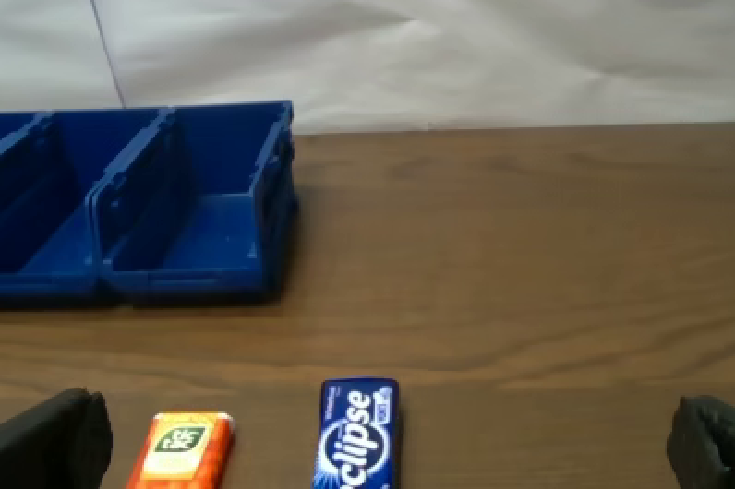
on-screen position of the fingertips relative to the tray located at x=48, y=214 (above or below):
Below
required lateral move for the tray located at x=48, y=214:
Left
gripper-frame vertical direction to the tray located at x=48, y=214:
Down
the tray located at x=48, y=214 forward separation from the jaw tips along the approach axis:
12.6 inches
